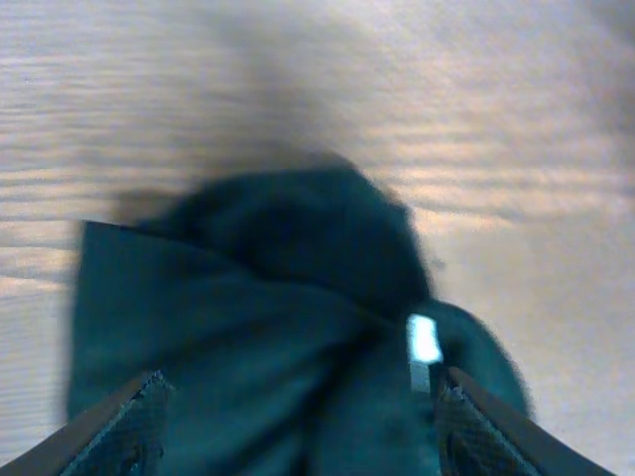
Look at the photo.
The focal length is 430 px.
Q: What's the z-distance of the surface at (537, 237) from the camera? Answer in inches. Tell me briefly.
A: Close to 10.7 in.
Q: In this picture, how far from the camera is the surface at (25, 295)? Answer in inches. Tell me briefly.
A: Roughly 8.7 in.
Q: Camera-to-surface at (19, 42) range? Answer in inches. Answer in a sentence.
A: I'd estimate 9.7 in.
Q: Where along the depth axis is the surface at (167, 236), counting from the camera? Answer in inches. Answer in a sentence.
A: That's 9.3 in.
